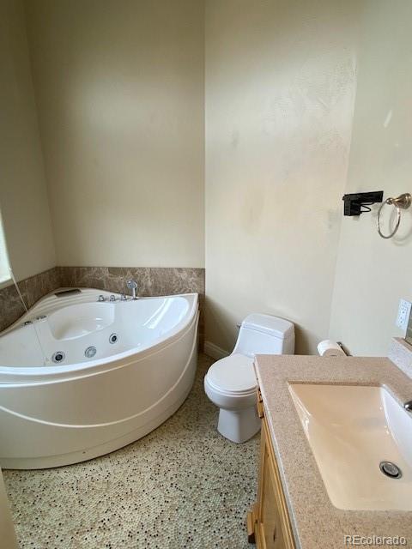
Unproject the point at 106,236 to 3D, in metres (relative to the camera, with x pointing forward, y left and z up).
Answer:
(2.62, 0.98, 0.38)

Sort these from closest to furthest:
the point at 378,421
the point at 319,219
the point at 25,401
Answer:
the point at 378,421, the point at 25,401, the point at 319,219

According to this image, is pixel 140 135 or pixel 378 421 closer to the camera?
pixel 378 421

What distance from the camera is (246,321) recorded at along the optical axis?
2.05 meters

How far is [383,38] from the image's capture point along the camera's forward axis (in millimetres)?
1236

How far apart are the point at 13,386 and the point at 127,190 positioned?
1.79 metres

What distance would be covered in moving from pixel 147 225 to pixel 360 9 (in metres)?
2.03

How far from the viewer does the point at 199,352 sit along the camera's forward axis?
9.27 feet

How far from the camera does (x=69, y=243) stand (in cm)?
266

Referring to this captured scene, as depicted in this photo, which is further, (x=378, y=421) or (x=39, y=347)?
(x=39, y=347)

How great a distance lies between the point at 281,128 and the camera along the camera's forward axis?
71.7 inches

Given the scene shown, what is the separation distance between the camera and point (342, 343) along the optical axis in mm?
1615

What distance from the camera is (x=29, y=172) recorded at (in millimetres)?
2309

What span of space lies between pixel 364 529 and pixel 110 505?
1397 mm

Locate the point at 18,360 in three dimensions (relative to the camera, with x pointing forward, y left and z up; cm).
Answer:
(195, 138, -63)

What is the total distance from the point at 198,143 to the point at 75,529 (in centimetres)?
271

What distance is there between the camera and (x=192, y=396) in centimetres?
219

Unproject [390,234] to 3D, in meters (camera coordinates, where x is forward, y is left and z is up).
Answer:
(1.16, -0.81, 0.17)

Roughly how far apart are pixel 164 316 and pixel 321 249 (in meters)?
1.49

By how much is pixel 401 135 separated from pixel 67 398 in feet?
6.87

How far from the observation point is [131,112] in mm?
2359

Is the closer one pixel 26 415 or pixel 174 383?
pixel 26 415

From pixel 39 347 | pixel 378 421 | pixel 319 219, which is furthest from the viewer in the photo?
pixel 39 347
